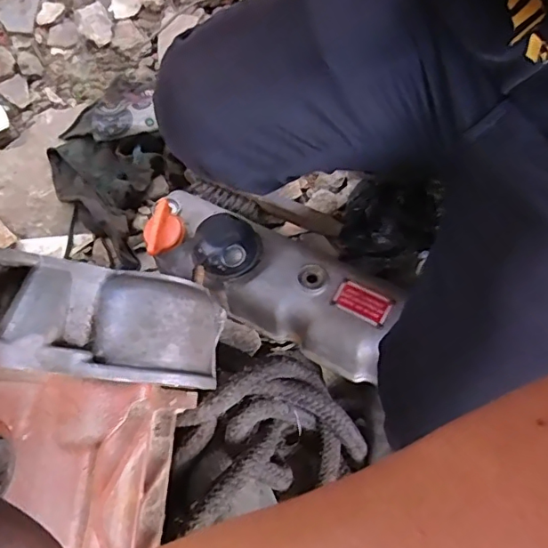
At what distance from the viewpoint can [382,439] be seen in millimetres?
610

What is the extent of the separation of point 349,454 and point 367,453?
0.026 meters

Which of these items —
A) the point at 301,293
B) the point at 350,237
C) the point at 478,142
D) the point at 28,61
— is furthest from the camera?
the point at 28,61

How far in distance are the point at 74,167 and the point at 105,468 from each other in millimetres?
521

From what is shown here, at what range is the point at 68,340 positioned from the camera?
1.062 feet

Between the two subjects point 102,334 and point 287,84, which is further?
point 287,84

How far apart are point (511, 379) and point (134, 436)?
296 mm

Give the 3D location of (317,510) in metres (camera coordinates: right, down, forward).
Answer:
(0.009, 0.047, 0.103)

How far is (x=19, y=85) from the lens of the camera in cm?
87.4

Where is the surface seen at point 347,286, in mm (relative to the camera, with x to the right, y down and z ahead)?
(87, 15, 618)

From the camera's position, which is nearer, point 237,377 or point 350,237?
point 237,377

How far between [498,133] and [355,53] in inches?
5.10

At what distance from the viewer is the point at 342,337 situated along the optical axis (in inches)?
23.62

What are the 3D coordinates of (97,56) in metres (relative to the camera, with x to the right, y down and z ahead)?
(-0.299, -0.369, 0.890)

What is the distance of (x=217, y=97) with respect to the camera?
1.408ft

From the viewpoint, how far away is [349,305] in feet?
1.995

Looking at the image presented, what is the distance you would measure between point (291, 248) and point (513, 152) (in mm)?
301

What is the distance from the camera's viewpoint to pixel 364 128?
0.445m

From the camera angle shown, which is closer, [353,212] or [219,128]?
[219,128]

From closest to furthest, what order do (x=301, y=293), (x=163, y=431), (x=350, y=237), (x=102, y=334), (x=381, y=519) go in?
(x=381, y=519) < (x=102, y=334) < (x=163, y=431) < (x=301, y=293) < (x=350, y=237)

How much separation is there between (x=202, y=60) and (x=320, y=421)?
1.286 ft

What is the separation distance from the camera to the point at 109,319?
0.332 metres

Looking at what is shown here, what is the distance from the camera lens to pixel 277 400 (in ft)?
1.816
